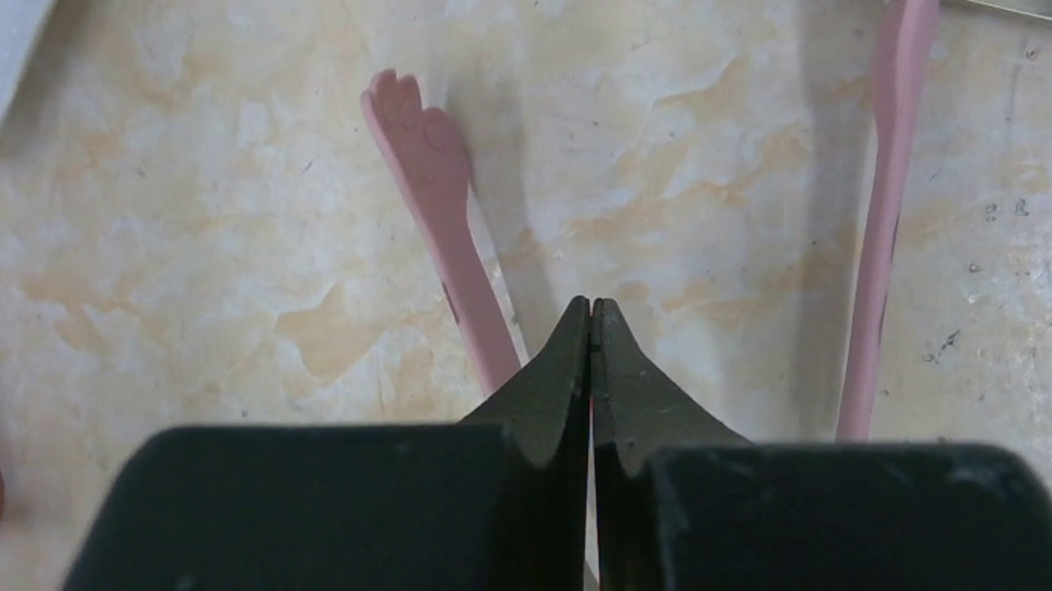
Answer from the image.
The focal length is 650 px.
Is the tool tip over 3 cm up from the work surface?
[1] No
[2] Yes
[2] Yes

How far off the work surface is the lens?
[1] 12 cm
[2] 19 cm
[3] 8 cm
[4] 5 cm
[2] 19 cm

